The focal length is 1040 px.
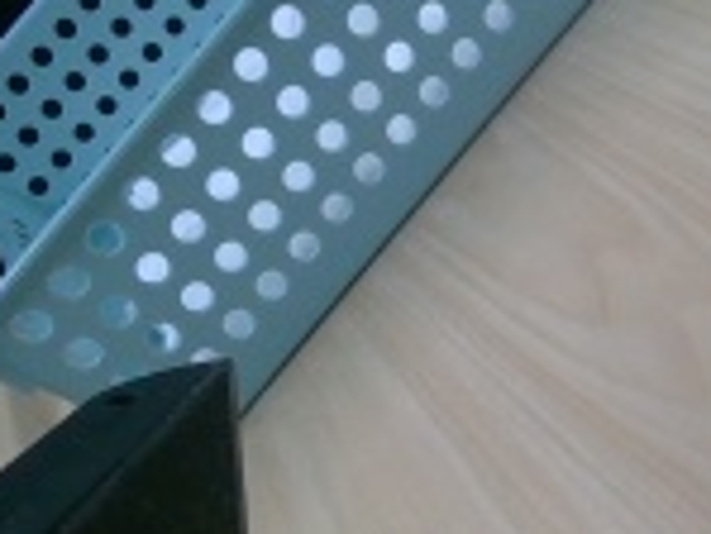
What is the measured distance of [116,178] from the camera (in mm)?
290

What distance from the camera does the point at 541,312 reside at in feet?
0.864

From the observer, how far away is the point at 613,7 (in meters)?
0.322

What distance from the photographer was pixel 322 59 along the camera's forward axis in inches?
11.88

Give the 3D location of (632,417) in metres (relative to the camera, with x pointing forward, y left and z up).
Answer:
(0.222, -0.061, -0.033)

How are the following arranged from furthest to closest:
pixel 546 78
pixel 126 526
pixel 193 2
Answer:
pixel 193 2, pixel 546 78, pixel 126 526

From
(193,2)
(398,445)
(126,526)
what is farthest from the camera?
(193,2)

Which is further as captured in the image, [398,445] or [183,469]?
[398,445]

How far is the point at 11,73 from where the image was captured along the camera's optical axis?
47.0 cm

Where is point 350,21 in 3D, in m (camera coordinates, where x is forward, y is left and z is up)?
(0.301, 0.000, 0.068)

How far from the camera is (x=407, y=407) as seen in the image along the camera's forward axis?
0.281m

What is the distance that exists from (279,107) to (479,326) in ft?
0.274

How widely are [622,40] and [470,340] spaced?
0.105 meters

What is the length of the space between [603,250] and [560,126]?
59 millimetres

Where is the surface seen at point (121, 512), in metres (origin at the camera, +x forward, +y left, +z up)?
(0.078, 0.016, -0.018)

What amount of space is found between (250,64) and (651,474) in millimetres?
157

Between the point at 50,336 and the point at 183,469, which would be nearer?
the point at 183,469

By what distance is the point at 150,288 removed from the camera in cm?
30.6

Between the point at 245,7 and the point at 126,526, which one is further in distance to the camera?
the point at 245,7

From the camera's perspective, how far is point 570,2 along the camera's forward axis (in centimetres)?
32.5

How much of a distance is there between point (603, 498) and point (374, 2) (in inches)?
6.19

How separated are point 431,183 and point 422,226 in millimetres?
14

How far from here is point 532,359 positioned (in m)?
0.256
